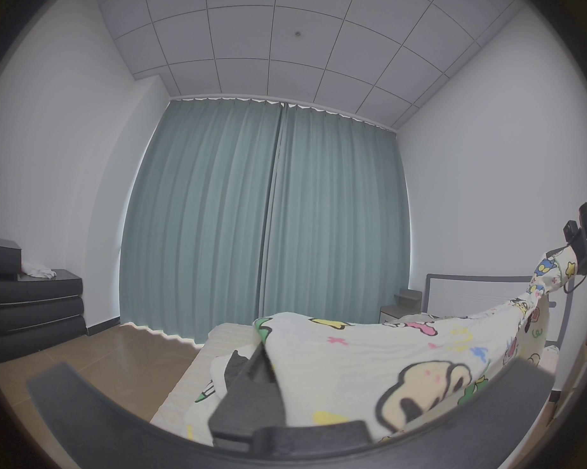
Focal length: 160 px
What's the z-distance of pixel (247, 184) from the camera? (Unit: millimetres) 1547
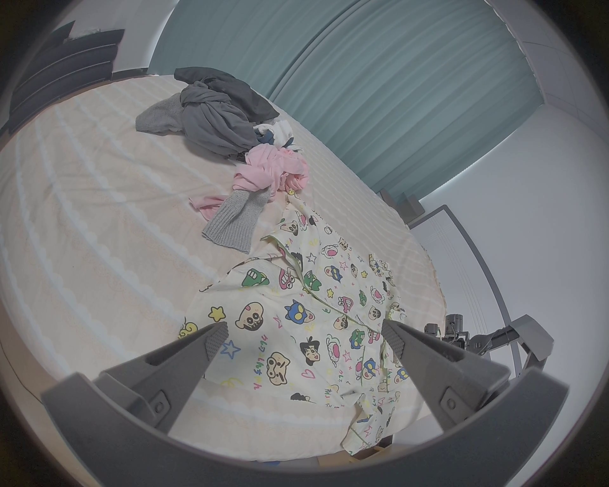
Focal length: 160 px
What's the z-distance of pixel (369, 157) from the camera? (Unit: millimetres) 1325
